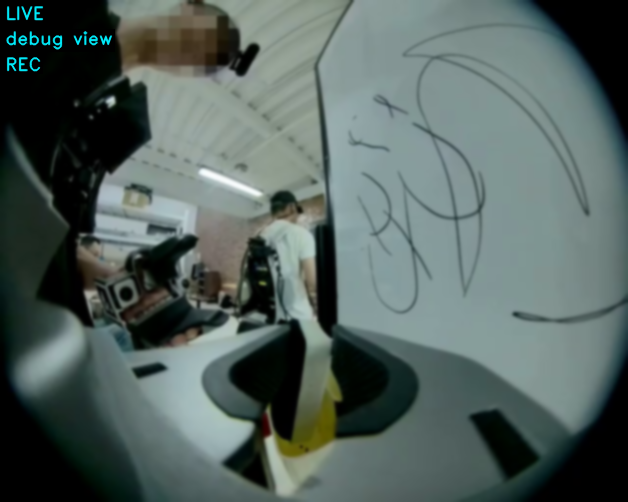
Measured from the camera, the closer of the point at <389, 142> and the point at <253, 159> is the point at <389, 142>.
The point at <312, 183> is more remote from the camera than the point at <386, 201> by 114 in.
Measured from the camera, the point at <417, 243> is 4 in away.
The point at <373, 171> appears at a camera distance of 5 in.
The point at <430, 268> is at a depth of 3 in.
